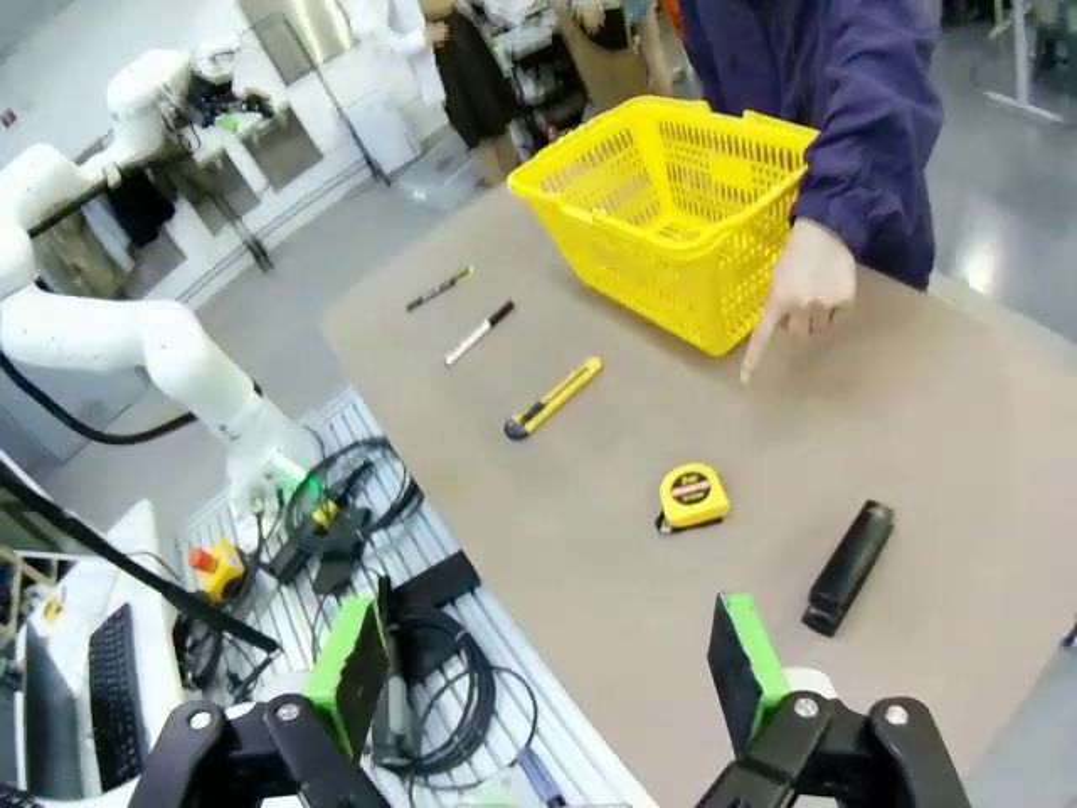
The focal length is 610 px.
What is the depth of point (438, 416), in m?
0.799
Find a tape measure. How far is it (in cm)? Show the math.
Location: (690, 495)
Edge pixels: (658, 497), (727, 497)
Apparent size = 727 − 658 = 69 px
Physical size ≈ 6.6 cm
Depth = focal length × physical size ÷ apparent size = 610 × 6.6 ÷ 69 = 58.3 cm
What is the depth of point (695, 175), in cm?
79.0
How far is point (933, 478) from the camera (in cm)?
48.8
